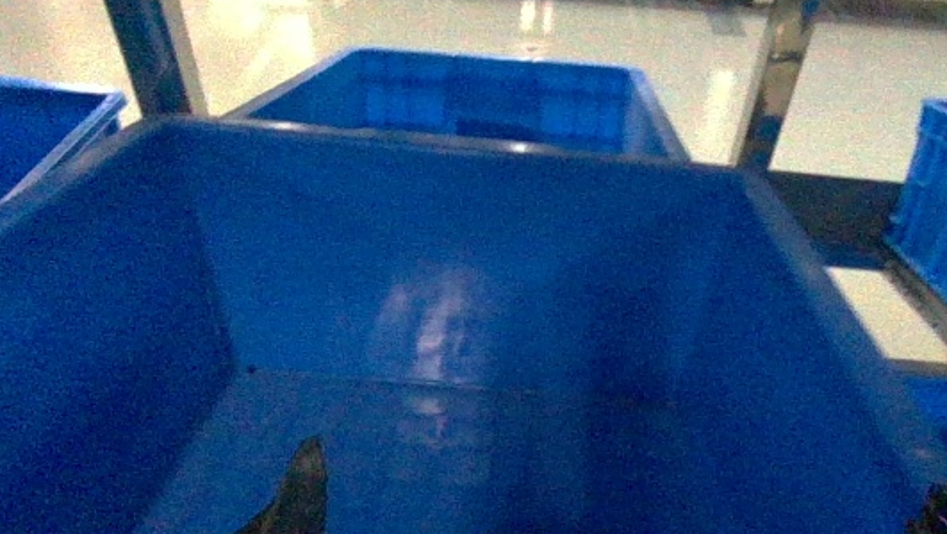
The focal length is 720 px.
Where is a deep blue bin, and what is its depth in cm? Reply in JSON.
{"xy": [582, 108], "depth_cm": 80.5}
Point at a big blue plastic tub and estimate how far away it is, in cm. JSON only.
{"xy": [607, 354], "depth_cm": 47.7}
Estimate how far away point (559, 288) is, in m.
0.46
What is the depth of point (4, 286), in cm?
28.6
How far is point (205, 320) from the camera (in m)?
0.45
